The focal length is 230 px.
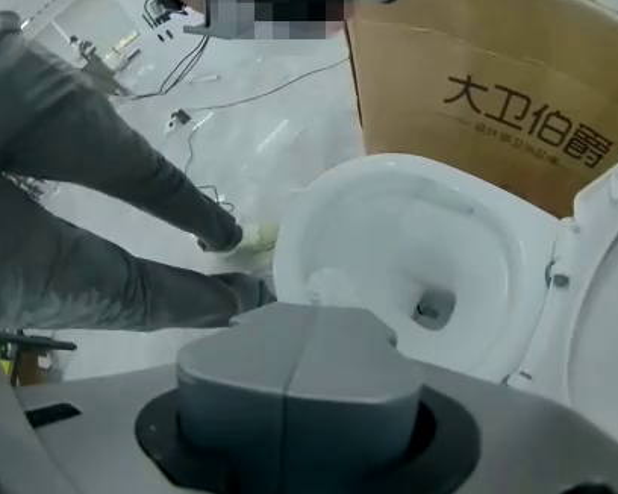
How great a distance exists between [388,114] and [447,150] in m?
0.175

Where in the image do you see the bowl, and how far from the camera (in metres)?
[359, 194], 0.401 metres

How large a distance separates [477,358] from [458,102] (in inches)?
18.38

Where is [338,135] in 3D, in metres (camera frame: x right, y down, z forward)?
(0.128, -0.484, 0.927)

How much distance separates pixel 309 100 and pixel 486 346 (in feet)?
4.042

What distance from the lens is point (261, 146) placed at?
105.1 cm

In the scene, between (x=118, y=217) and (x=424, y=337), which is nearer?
(x=424, y=337)

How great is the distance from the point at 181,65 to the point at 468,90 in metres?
2.395

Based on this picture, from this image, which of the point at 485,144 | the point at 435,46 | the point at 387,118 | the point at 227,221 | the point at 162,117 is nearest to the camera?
the point at 435,46

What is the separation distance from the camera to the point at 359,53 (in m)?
0.410

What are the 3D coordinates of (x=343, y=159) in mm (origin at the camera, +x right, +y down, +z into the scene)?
(137, -349, 875)

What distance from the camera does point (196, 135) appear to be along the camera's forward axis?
1263 millimetres

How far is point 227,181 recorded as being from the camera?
1.041 m

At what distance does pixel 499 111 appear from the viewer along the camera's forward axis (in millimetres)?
324

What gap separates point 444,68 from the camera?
1.081 feet

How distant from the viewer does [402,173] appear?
0.356 meters

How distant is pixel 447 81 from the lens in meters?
0.346

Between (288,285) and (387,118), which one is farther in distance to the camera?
(387,118)
